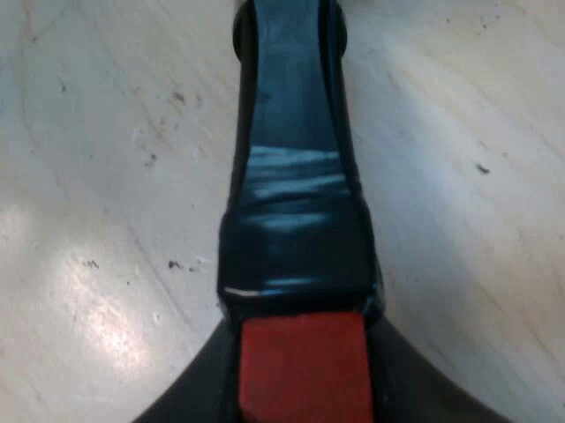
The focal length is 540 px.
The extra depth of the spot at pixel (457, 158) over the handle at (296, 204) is 8.9 cm.
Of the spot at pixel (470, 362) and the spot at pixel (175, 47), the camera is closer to the spot at pixel (470, 362).
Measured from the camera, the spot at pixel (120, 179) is 18.4 cm away.
